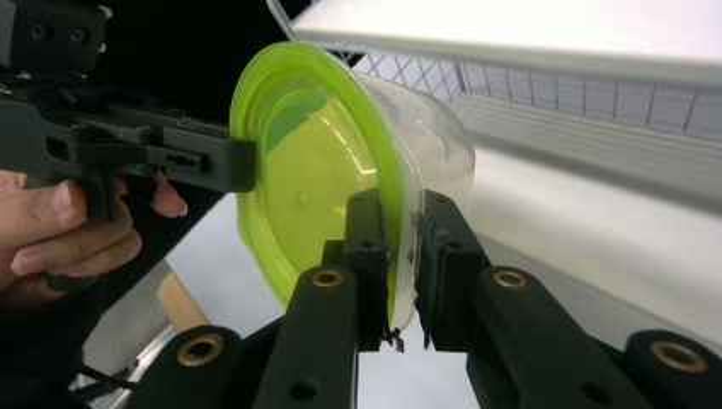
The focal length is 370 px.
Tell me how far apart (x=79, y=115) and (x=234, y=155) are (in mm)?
72

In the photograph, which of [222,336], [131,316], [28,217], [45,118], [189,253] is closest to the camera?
[222,336]

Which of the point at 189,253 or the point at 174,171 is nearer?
the point at 174,171

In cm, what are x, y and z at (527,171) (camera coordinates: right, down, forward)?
(15.3, -3.0, 33.9)

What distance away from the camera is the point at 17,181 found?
19.3 cm

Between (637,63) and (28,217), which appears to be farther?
(28,217)

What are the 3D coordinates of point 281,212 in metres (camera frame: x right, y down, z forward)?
(-0.034, 0.004, 0.161)

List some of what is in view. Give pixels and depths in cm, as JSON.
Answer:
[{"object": "lid", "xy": [307, 145], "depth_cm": 13.7}]

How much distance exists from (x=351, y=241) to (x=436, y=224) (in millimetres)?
21

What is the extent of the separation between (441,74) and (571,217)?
0.860ft

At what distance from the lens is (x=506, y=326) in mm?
56

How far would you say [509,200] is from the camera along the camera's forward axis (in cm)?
32.9

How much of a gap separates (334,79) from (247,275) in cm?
36.9

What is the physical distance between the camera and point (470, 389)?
0.267 m

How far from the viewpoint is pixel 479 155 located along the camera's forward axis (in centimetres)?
37.2

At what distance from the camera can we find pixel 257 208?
6.73 inches

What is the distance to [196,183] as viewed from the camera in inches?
6.50

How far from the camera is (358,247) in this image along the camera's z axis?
7.5 centimetres
